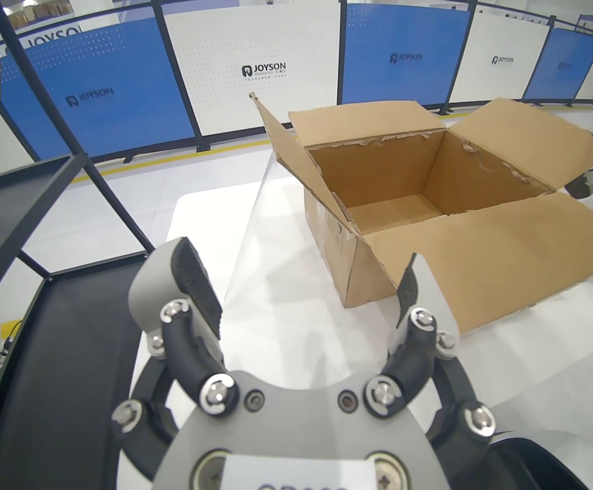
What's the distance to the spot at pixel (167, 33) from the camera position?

Approx. 5.3 ft

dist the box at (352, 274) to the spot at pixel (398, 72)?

Approx. 10.0 ft

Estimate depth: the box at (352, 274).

Approx. 0.9 ft

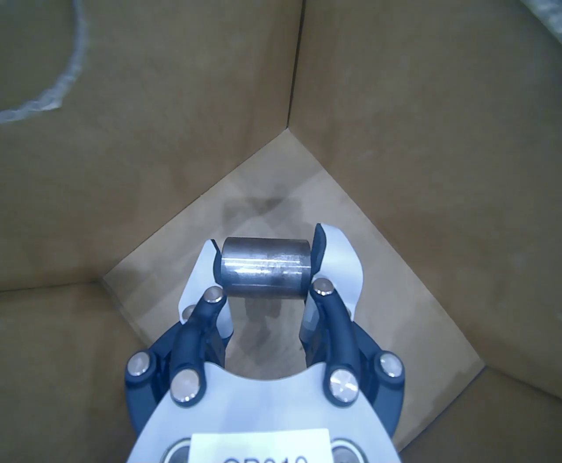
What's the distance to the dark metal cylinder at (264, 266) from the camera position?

Approx. 0.4 ft

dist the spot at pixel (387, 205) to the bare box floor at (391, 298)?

Approx. 0.3 ft

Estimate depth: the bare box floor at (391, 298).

Approx. 0.7 ft

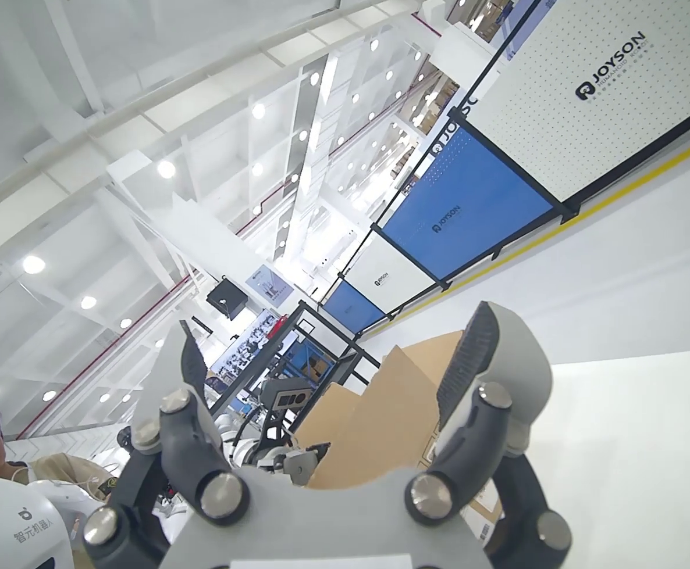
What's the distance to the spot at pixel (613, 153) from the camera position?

Approx. 5.7 ft

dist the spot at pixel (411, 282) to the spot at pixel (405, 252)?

Approx. 1.6 ft

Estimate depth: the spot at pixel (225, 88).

Approx. 8.9 ft

